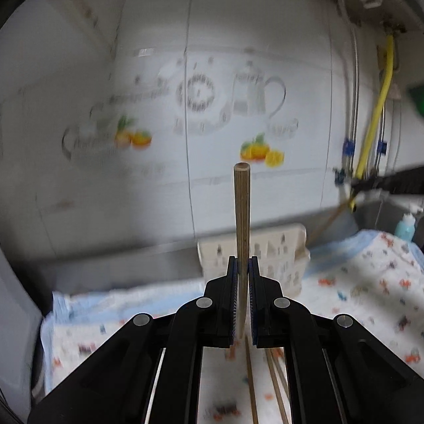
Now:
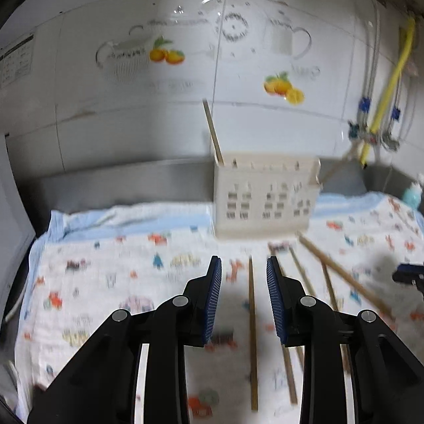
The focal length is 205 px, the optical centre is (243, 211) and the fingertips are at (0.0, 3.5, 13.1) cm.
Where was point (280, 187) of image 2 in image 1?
[267, 269]
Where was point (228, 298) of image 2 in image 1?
[229, 374]
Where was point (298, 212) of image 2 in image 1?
[287, 283]
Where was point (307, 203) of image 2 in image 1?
[296, 274]
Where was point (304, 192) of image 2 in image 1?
[291, 267]
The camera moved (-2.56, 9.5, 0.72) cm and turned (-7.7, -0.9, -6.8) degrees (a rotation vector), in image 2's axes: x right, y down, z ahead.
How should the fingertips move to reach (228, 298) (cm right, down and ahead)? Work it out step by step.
In image 1: (229, 374)
Lens distortion: too large to triangulate
Depth by eye ≈ 26.7 cm
Right of the camera ≈ -2.1 cm
Down from the camera ≈ 12.2 cm
Offset = (right, down, depth) − fingertips = (-2.1, 12.2, 26.7) − (0.0, 3.5, 13.1) = (-2.1, 8.7, 13.6) cm
Would closing now pinch that exact spot? no
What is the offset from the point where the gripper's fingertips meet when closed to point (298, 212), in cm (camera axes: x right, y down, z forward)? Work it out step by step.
In image 1: (287, 283)
Lens distortion: too large to triangulate
Depth by eye ≈ 37.0 cm
Right of the camera ≈ 10.1 cm
Down from the camera ≈ 0.2 cm
Offset = (right, down, depth) − fingertips = (10.1, 0.2, 37.0) − (0.0, 3.5, 13.1) = (10.1, -3.3, 23.9) cm
Would closing now pinch that exact spot? no
